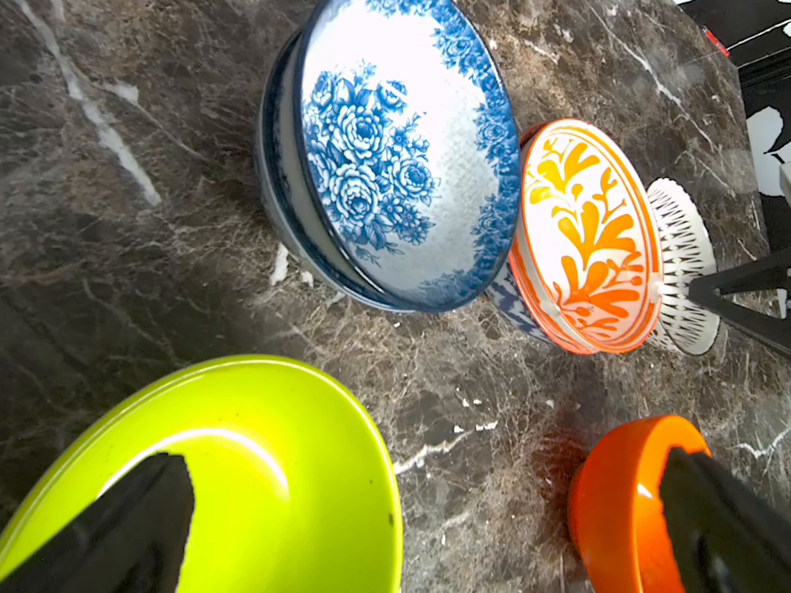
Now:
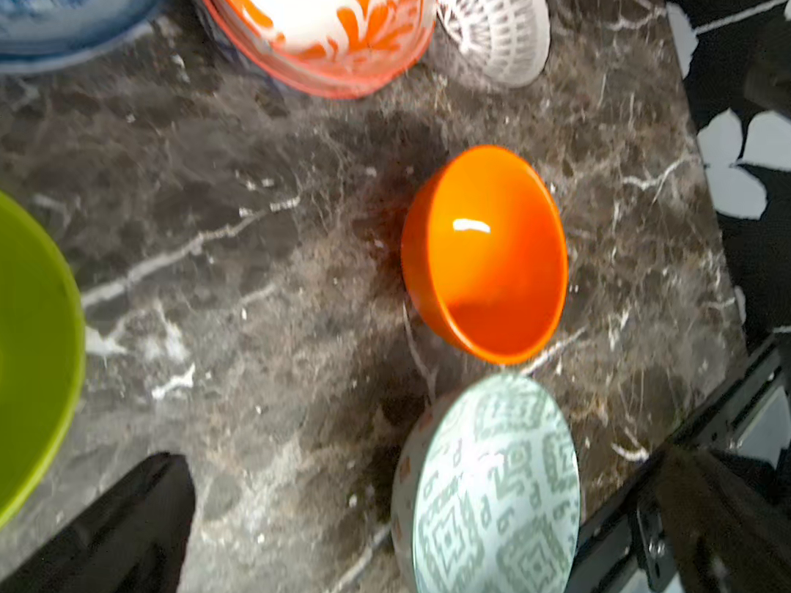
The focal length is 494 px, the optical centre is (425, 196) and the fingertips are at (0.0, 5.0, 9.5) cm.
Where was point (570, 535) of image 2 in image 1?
out of view
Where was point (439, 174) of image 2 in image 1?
[638, 437]
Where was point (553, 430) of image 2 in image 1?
out of view
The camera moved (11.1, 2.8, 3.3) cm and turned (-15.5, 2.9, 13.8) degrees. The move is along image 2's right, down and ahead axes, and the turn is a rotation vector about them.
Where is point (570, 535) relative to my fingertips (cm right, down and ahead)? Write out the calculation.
In image 1: out of view, so can't triangulate
Depth: about 26.9 cm
Right of the camera: about 7.9 cm
Down from the camera: about 17.4 cm
Offset = (right, down, depth) - fingertips = (7.9, 17.4, 26.9) - (0.0, 5.0, 9.5) = (7.9, 12.4, 17.4) cm
Between the fingers? no
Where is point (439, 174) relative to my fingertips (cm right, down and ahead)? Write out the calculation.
In image 1: (638, 437)
Lens distortion: small
With the camera's turn undone = (638, 437) rotated by (15.5, -2.9, -13.8) degrees = (626, 238)
Shift in x = 626 - 439 = 187 px
Pixels from centre = 626 - 425 = 201 px
Depth = (focal length * move right - pixels from centre * move ahead) / shift = (494 * 11.1 - 201 * 3.3) / 187 = (5483.4 - 663.3) / 187 = 4820.1 / 187 = 25.8 cm
Right of the camera = (x - centre x) * depth / focal length = (439 - 425) * 25.8 / 494 = 0.7 cm
Down from the camera = (y - centre y) * depth / focal length = (174 - 196) * 25.8 / 494 = -1.1 cm
Offset = (right, down, depth) - fingertips = (0.7, -1.1, 25.8) - (0.0, 5.0, 9.5) = (0.7, -6.1, 16.3) cm
Between the fingers? no
